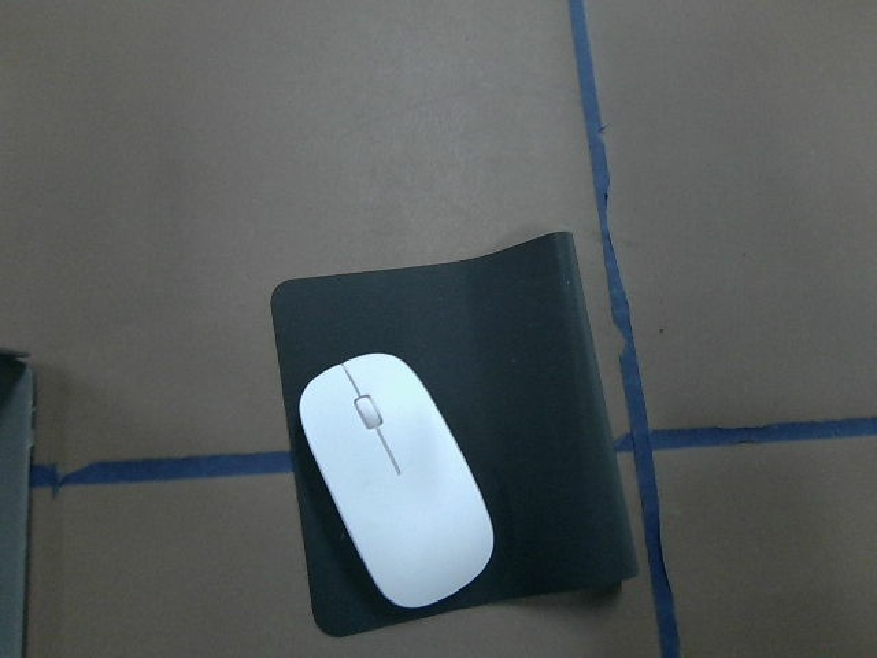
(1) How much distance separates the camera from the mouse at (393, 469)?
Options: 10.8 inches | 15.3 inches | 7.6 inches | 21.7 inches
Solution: 10.8 inches
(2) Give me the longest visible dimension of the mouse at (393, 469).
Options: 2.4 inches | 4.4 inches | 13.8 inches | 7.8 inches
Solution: 4.4 inches
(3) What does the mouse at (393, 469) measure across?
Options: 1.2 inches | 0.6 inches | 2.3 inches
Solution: 2.3 inches
